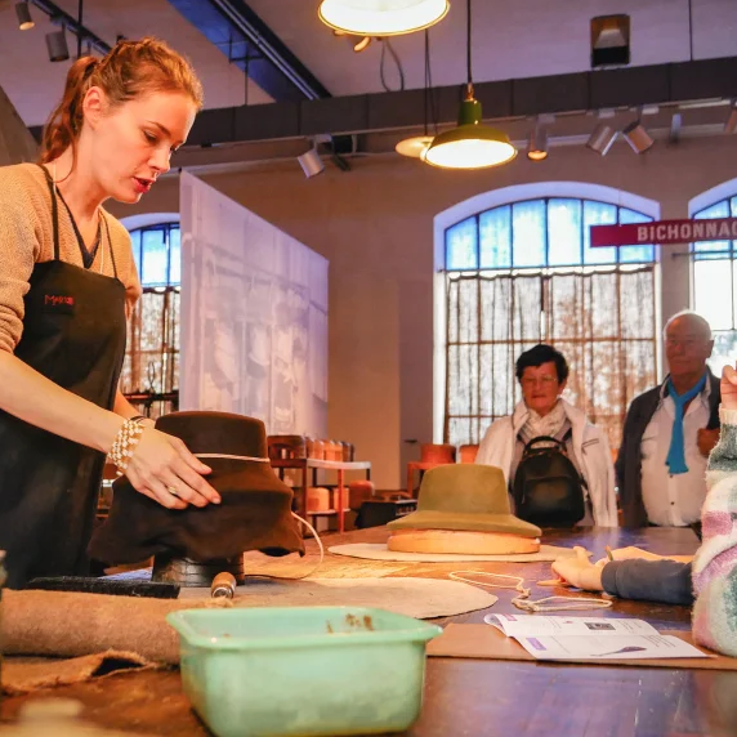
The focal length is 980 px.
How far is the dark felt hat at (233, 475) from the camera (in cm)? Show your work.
Opposite edges: (89, 543), (303, 541)
Actual size ≈ 31.3 cm
Size in the image = sqrt((303 - 89)^2 + (543 - 541)^2) = 214 px
Distance from the camera = focal length * actual size / size in the image = 980 * 31.3 / 214 = 143.3 cm
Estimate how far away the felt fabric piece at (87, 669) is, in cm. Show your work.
Opposite edges: (0, 676), (156, 666)
Actual size ≈ 14.8 cm
Size in the image = sqrt((156 - 0)^2 + (676 - 666)^2) = 156 px
Distance from the camera = focal length * actual size / size in the image = 980 * 14.8 / 156 = 93.0 cm
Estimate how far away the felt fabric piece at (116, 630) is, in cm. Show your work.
Opposite edges: (2, 595), (231, 606)
Actual size ≈ 23.3 cm
Size in the image = sqrt((231 - 2)^2 + (606 - 595)^2) = 229 px
Distance from the camera = focal length * actual size / size in the image = 980 * 23.3 / 229 = 99.7 cm
